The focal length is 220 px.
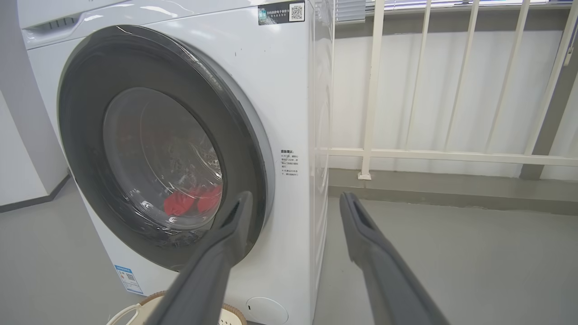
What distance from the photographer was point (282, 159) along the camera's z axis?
0.369 metres

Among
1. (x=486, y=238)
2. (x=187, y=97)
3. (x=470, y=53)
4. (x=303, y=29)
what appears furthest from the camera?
(x=470, y=53)

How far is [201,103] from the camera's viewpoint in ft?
1.076

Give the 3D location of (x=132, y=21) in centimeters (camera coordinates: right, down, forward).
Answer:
(-24.9, -25.4, 34.2)

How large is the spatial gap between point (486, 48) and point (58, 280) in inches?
78.86

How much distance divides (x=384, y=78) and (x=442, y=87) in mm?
281

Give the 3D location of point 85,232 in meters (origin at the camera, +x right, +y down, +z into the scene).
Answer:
(-0.984, 0.258, 1.048)

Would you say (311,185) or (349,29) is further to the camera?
(349,29)

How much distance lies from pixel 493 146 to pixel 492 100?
233 millimetres

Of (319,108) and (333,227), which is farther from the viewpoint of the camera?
(333,227)

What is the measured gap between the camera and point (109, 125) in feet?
1.472

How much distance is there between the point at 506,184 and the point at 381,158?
2.089ft

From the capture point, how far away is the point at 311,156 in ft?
1.200

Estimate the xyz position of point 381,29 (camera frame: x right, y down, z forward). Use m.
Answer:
(0.421, -0.677, 0.975)

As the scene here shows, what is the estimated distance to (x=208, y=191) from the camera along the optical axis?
534mm

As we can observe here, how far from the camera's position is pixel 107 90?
1.263 feet

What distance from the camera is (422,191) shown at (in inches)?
43.15

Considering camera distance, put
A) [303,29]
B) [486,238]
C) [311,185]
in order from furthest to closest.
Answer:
1. [486,238]
2. [311,185]
3. [303,29]

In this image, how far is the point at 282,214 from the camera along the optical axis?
1.349 ft

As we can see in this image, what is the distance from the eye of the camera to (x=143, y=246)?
50.5cm

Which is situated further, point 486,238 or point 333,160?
point 333,160

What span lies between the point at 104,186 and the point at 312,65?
50.5cm

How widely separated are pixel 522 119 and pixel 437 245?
83.8cm
